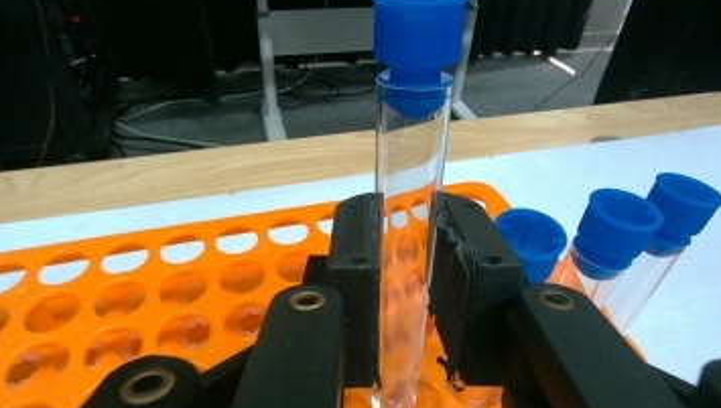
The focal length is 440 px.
nearer the camera, the surface at (68, 80) or the orange rack located at (86, 299) = the orange rack located at (86, 299)
estimated depth of the blue cap located at (415, 96) = 6.6 cm
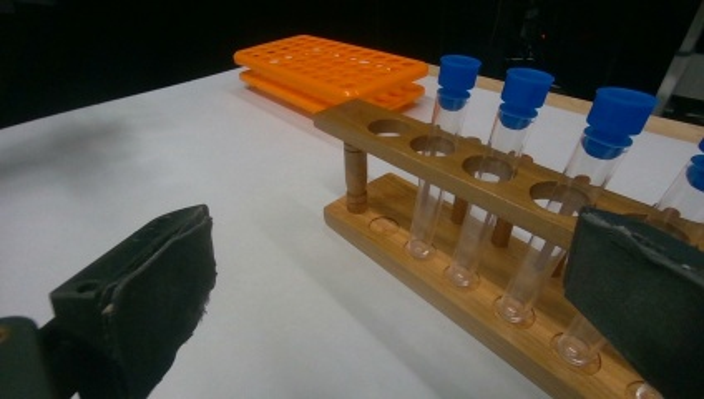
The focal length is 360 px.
nearer the camera, the wooden rack located at (430, 250) or the surface at (537, 330) = the surface at (537, 330)
estimated depth of the tubes located at (505, 142) = 14.2 cm
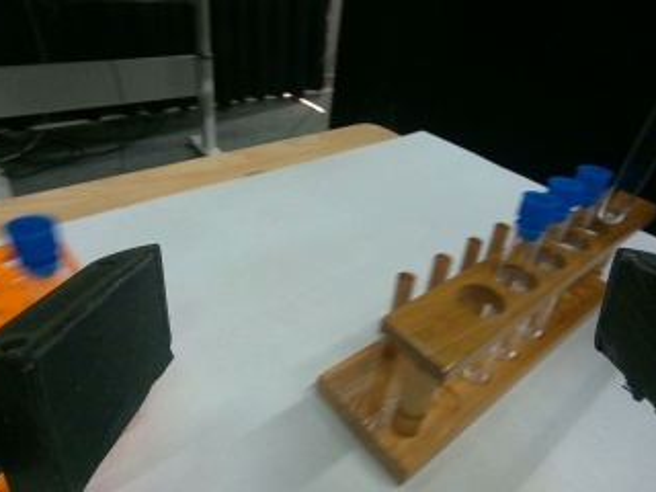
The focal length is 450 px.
nearer the camera, the wooden rack located at (480, 347) or the surface at (394, 449) = the wooden rack located at (480, 347)
estimated depth of the surface at (380, 156) = 52.8 cm
